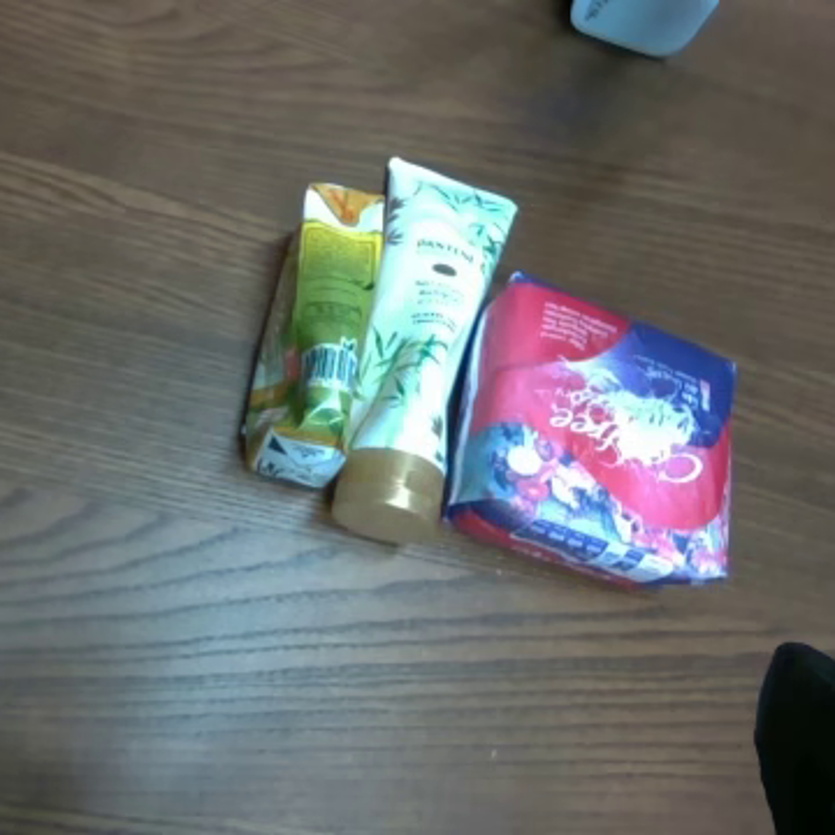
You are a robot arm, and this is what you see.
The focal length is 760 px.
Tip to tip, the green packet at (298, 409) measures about 13.9 centimeters.
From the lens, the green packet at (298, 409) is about 31.0 centimeters away.
